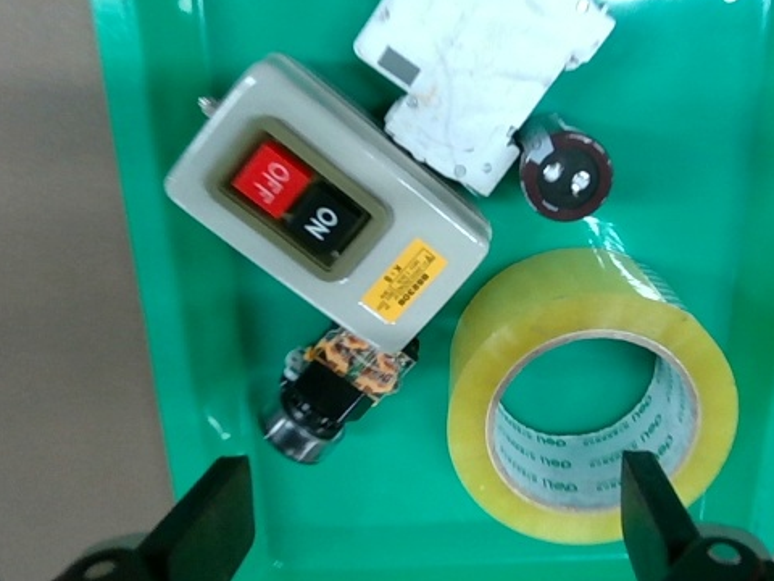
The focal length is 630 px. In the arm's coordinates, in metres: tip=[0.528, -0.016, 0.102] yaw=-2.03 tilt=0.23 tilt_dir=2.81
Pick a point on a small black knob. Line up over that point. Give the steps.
Small black knob: pixel (316, 401)
Going straight down, the gripper lands at: (446, 294)
Error right in the picture ≈ -0.052 m
Error up in the picture ≈ -0.029 m
Picture right, in the arm's axes = (cos(yaw), sin(yaw)) = (cos(-2.03), sin(-2.03)) = (-0.443, -0.896)
Picture up, in the arm's axes = (-sin(yaw), cos(yaw)) = (0.896, -0.443)
Move = error right × picture right + error up × picture up = -0.052 × (-0.443, -0.896) + (-0.029) × (0.896, -0.443) = (-0.003, 0.059) m
New position = tip + move = (0.528, -0.016) + (-0.003, 0.059) = (0.525, 0.043) m
Length of the move = √((-0.003)² + 0.059²) = 0.059 m
Lined up already (within 0.02 m)? 0.059 ≥ 0.02, so no
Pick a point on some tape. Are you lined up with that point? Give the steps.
Tape: pixel (594, 394)
Going straight down, the gripper lands at: (446, 294)
Error right in the picture ≈ 0.066 m
Error up in the picture ≈ -0.052 m
Picture right, in the arm's axes = (cos(yaw), sin(yaw)) = (cos(-2.03), sin(-2.03)) = (-0.443, -0.896)
Picture up, in the arm's axes = (-sin(yaw), cos(yaw)) = (0.896, -0.443)
Move = error right × picture right + error up × picture up = 0.066 × (-0.443, -0.896) + (-0.052) × (0.896, -0.443) = (-0.076, -0.036) m
New position = tip + move = (0.528, -0.016) + (-0.076, -0.036) = (0.452, -0.052) m
Length of the move = √((-0.076)² + (-0.036)²) = 0.084 m
Lined up (within 0.02 m)? 0.084 ≥ 0.02, so no
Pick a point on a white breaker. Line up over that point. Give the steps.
White breaker: pixel (478, 60)
Going straight down, the gripper lands at: (446, 294)
Error right in the picture ≈ 0.015 m
Error up in the picture ≈ 0.099 m
Picture right, in the arm's axes = (cos(yaw), sin(yaw)) = (cos(-2.03), sin(-2.03)) = (-0.443, -0.896)
Picture up, in the arm's axes = (-sin(yaw), cos(yaw)) = (0.896, -0.443)
Move = error right × picture right + error up × picture up = 0.015 × (-0.443, -0.896) + 0.099 × (0.896, -0.443) = (0.082, -0.057) m
New position = tip + move = (0.528, -0.016) + (0.082, -0.057) = (0.610, -0.073) m
Length of the move = √(0.082² + (-0.057)²) = 0.100 m
Lined up already (within 0.02 m)? 0.100 ≥ 0.02, so no
